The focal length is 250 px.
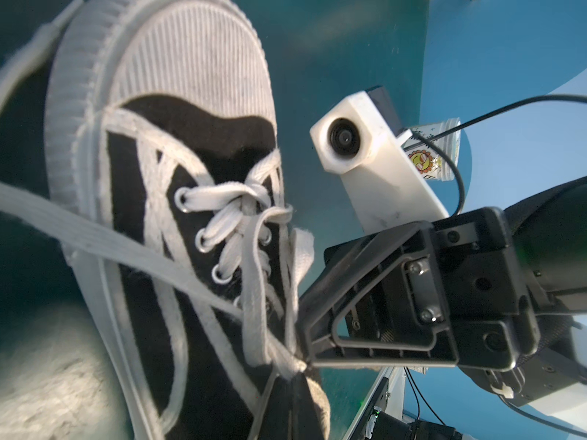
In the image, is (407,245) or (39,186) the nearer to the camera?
(39,186)

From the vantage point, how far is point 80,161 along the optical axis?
69 mm

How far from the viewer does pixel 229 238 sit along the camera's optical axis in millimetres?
96

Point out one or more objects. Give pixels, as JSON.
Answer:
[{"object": "laces", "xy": [246, 235]}]

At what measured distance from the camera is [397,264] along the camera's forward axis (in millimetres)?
117

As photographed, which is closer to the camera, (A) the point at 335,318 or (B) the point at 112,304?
(B) the point at 112,304

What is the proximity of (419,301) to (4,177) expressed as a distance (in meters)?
0.166

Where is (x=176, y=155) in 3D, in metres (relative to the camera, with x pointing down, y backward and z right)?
(-0.020, -0.086, -0.041)

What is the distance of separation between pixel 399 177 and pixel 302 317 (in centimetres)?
8.6

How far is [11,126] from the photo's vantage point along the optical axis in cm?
8.1

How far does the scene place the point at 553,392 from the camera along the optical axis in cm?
16.4

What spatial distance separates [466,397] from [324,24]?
82.1 centimetres

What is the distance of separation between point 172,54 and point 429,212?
13.4 cm

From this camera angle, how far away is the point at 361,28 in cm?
28.4

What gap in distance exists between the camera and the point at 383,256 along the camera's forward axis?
116 millimetres

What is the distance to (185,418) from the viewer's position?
8.1 cm

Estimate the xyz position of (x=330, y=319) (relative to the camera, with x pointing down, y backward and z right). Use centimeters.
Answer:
(4.0, -10.3, 1.5)

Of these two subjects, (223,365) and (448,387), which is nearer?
(223,365)
